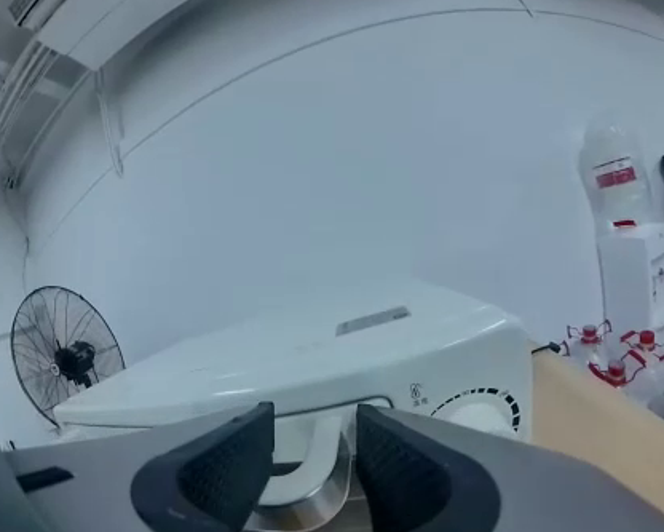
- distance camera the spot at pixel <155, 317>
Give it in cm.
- I'd say 114.4 cm.
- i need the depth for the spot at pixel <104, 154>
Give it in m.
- That's 1.158 m.
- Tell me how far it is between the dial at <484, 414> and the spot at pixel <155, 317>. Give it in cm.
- roughly 151.4 cm
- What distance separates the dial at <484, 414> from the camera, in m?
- The camera is 0.092 m from the dial at <484, 414>.
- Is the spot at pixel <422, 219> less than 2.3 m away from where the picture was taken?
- Yes
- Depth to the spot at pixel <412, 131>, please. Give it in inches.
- About 37.3 in from the camera.
